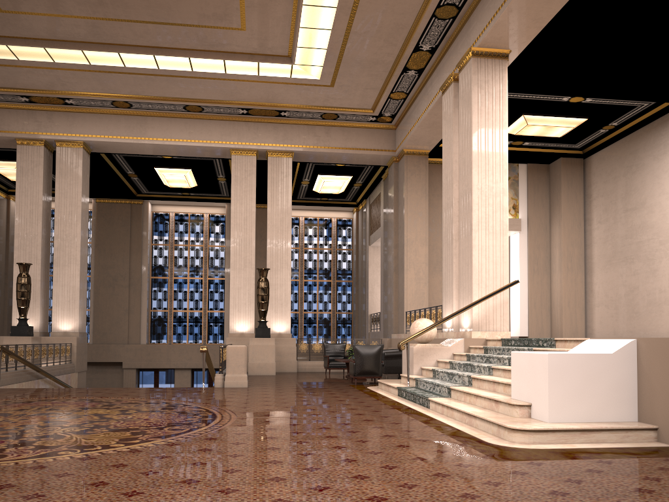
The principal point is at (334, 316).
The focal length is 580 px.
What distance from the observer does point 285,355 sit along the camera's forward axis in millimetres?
16173

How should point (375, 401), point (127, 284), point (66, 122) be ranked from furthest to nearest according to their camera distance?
point (127, 284) > point (66, 122) > point (375, 401)

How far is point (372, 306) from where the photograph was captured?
854 inches

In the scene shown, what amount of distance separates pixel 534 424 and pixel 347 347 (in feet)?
37.9

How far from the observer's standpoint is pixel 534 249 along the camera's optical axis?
17563 mm

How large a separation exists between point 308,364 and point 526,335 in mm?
6712

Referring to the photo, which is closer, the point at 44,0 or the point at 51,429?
the point at 51,429

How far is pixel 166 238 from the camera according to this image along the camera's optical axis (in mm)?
23341

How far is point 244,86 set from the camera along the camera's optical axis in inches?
574

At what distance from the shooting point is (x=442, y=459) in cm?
452

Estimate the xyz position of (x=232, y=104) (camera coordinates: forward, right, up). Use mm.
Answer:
(15534, -2742, 5724)

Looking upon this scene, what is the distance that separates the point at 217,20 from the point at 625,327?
1239cm

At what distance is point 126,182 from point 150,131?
16.5 feet

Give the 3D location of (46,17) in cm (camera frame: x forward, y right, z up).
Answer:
(1173, -588, 609)

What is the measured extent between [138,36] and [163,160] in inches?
230

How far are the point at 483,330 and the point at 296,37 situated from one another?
7294 millimetres

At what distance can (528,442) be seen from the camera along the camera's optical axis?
5193mm

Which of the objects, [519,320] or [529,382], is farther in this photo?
[519,320]

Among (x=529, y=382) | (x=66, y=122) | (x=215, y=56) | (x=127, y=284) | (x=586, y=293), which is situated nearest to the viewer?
(x=529, y=382)

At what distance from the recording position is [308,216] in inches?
948

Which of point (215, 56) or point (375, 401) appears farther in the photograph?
point (215, 56)

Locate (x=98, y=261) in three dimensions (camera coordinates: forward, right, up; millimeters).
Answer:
(22327, -9136, 2145)

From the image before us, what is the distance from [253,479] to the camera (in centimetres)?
384
